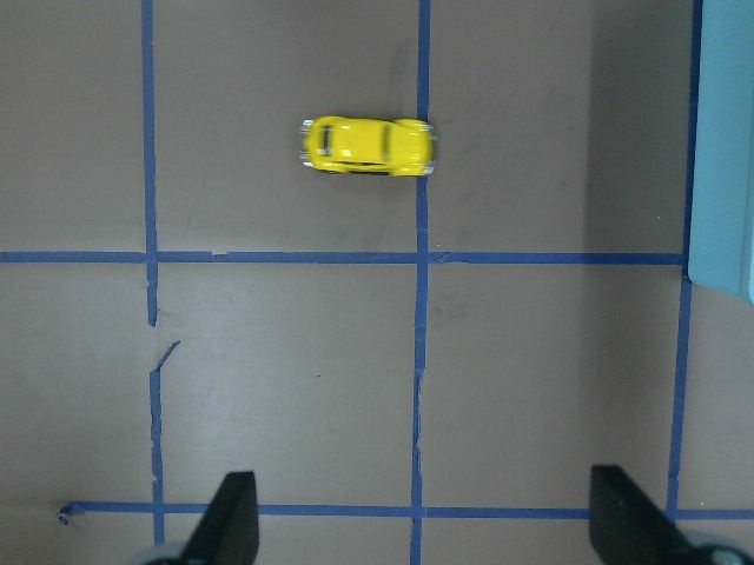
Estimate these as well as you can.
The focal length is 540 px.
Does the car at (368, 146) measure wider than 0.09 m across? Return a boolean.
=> false
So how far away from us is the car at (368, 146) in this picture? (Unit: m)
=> 0.463 m
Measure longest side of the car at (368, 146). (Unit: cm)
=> 11.3 cm
